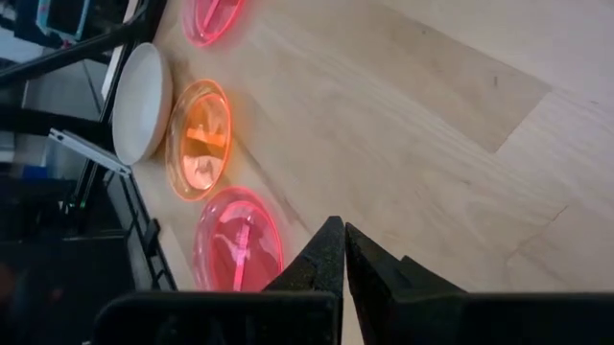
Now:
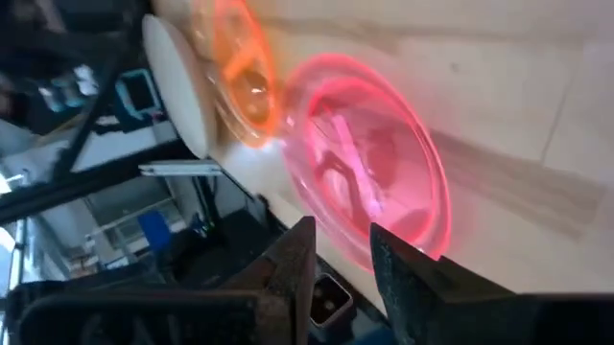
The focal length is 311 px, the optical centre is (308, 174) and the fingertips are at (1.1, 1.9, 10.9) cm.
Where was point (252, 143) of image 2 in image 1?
[179, 189]
